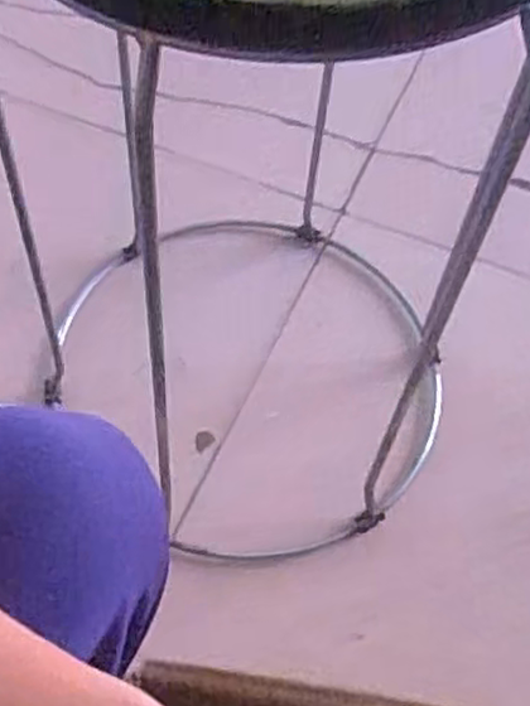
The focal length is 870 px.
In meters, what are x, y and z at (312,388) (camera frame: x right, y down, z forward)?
(0.043, 0.034, 0.835)

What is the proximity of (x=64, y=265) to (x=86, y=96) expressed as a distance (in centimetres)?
24.1

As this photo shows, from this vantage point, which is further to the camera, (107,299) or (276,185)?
(276,185)

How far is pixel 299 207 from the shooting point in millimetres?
952

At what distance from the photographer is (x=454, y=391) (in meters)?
0.84

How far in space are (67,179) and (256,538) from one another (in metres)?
0.58

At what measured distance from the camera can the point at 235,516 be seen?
75.6 centimetres

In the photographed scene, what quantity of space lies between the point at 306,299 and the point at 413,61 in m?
0.29

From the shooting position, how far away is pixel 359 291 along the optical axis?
0.90m

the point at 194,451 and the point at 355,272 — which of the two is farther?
the point at 355,272

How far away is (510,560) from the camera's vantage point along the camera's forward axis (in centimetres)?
76.3

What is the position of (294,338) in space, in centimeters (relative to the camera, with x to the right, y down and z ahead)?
(2.8, -1.4, 86.1)

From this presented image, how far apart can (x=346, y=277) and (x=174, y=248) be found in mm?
178

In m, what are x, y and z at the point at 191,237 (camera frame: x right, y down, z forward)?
(-0.078, -0.121, 0.915)

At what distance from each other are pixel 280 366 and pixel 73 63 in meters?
0.46

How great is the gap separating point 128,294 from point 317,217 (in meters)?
0.22

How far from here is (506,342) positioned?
2.826ft

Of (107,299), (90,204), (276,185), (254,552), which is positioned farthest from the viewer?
(90,204)

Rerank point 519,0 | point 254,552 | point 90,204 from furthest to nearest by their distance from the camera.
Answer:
point 90,204
point 254,552
point 519,0

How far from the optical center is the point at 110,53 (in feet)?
3.27

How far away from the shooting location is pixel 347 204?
960 millimetres

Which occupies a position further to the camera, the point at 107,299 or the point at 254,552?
the point at 107,299

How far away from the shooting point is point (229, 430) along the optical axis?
80.2 centimetres
